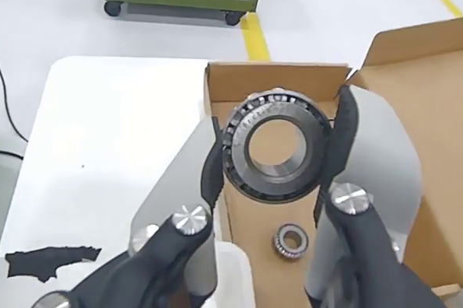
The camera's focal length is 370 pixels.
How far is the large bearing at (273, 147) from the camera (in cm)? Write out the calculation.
Physical size ≈ 3.9 cm
Edge pixels: (263, 200), (284, 90)
Apparent size = sqrt((284 - 263)^2 + (200 - 90)^2) = 112 px
Depth = focal length * physical size / apparent size = 370 * 3.9 / 112 = 12.9 cm
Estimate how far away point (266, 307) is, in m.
0.359
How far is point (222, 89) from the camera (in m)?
0.516
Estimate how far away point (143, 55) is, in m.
1.420
